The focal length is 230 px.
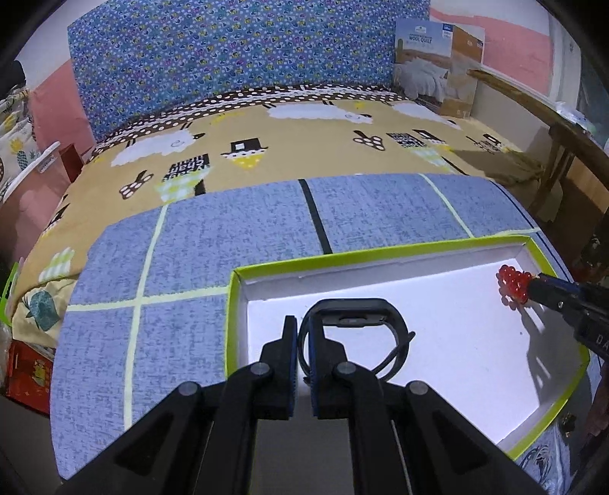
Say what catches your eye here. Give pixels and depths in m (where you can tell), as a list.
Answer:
- black watch (365, 316): 0.132 m
- sheep-print sheet (305, 145): 0.474 m
- bracelet (512, 284)
- quilt box (438, 65)

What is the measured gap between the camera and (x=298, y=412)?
4.26 inches

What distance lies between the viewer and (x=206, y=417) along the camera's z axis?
2.29 inches

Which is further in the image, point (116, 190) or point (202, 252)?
point (116, 190)

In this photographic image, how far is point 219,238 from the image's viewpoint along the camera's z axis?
19.2 cm

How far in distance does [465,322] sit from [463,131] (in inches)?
37.50

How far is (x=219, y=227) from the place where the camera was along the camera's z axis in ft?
0.658

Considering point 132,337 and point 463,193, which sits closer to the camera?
point 132,337

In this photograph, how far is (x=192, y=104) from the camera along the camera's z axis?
822 mm

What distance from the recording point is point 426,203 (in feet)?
0.719

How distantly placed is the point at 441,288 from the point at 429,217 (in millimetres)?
86

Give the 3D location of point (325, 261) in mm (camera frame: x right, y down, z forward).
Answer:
(14, 0, 139)

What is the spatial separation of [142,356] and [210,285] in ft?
0.245

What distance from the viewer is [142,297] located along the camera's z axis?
15.4cm

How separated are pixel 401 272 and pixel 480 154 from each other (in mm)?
706

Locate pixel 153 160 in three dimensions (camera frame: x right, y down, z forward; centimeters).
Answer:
(-38.0, -25.9, 47.5)

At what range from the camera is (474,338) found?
0.416ft

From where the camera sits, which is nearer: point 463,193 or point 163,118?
point 463,193
